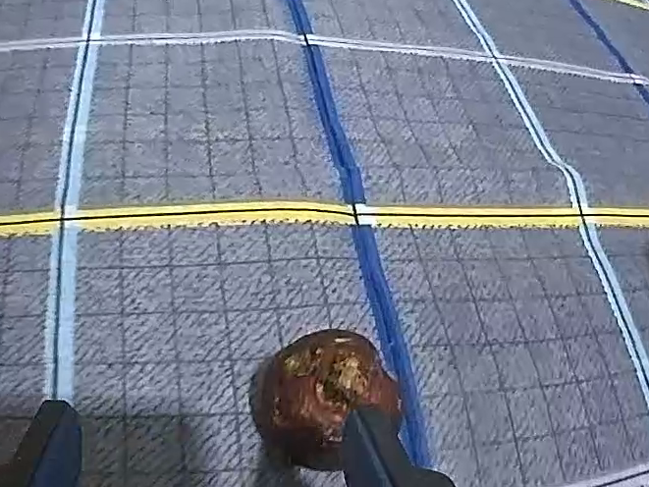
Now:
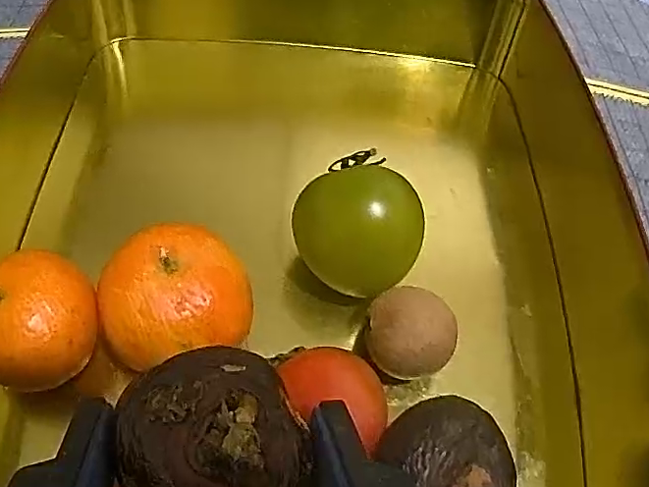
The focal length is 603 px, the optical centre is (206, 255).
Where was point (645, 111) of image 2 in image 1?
[190, 237]
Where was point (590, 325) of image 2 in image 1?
out of view
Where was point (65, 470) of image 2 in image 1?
on the gripper
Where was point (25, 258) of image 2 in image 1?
out of view
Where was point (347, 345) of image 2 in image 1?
out of view
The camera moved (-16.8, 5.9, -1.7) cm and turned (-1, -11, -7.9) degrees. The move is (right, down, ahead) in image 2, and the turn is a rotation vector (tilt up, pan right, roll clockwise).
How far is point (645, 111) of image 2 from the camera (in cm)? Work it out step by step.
Same point in image 1: (190, 237)
Lens distortion: too large to triangulate
Depth by eye ≈ 22.0 cm
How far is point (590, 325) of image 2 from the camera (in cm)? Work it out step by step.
Same point in image 1: out of view, so can't triangulate
Depth by eye ≈ 14.9 cm
